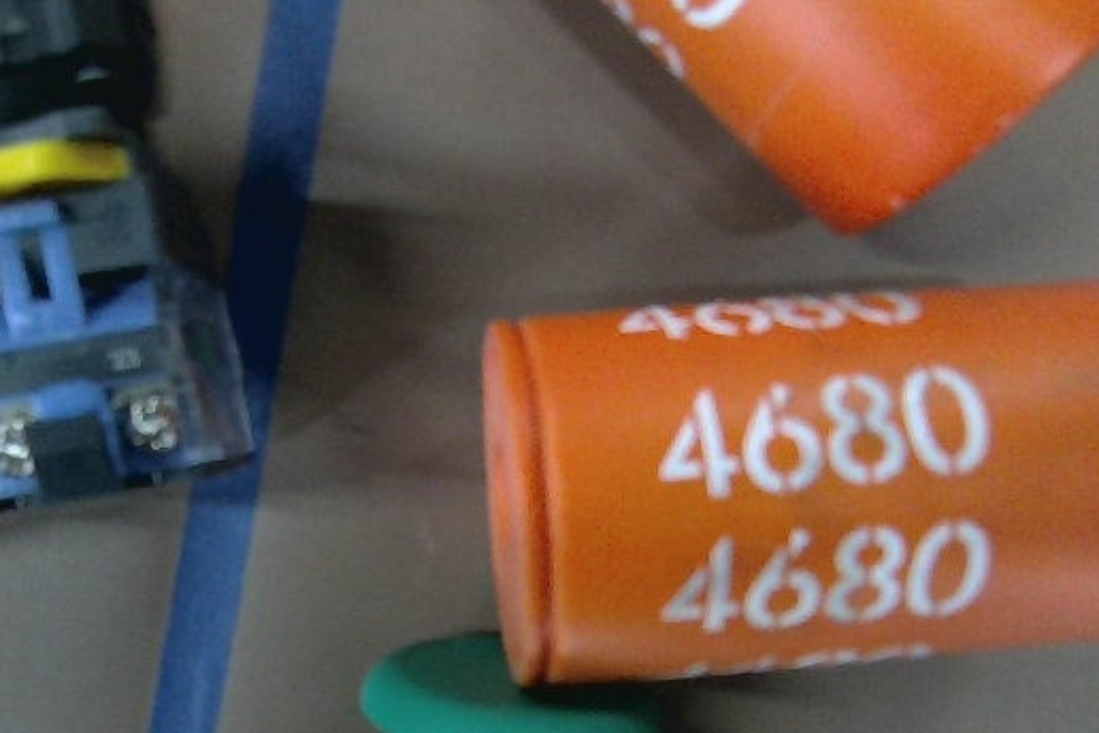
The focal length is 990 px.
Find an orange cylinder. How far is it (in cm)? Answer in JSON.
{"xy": [774, 482], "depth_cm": 10.2}
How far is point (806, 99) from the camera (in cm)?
11.2
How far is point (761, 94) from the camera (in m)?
0.115
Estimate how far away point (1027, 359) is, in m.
0.106
